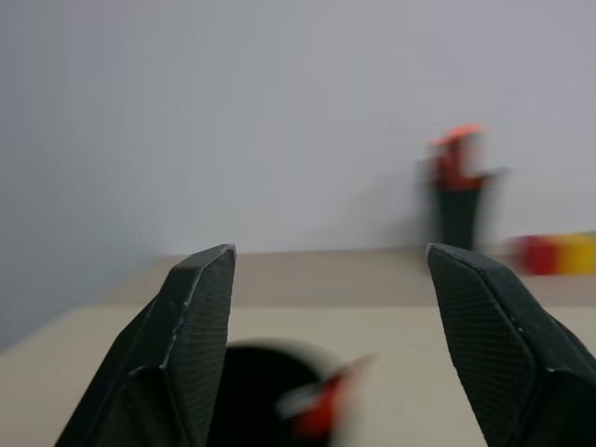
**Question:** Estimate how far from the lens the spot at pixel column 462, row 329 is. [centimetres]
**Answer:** About 8.2 cm from the camera.

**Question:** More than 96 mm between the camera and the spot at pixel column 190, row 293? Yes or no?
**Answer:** no

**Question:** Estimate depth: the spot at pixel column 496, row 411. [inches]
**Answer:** That's 2.7 in.

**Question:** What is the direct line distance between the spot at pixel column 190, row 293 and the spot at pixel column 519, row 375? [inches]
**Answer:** About 2.3 in.

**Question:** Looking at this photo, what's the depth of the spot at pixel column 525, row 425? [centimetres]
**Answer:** It's roughly 6.2 cm from the lens.

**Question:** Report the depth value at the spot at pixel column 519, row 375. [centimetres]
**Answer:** 6.2 cm from the camera.

